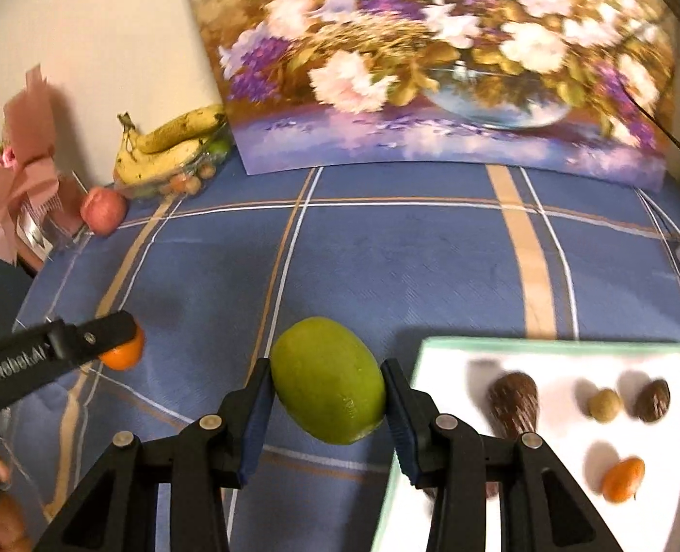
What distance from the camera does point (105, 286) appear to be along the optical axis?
29.5cm

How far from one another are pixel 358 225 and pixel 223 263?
0.131m

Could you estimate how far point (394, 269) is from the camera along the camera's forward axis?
0.226 m

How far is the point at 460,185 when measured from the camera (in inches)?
10.58

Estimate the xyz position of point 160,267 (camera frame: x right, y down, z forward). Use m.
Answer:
(-0.198, -0.011, 0.286)

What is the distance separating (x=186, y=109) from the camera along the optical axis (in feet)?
1.166

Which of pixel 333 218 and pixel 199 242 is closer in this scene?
pixel 333 218

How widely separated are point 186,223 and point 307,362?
0.987 feet

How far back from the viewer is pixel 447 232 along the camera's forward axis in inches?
9.29

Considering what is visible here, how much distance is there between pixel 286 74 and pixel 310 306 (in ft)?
0.781

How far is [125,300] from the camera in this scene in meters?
0.270

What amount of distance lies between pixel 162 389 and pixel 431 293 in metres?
0.231

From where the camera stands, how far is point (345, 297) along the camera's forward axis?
22.1 cm

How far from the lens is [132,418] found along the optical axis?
0.192 m

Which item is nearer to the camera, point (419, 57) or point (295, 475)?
point (295, 475)

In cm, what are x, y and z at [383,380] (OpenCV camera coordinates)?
(1.6, 3.6, 9.9)

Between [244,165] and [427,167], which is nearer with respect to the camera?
[427,167]
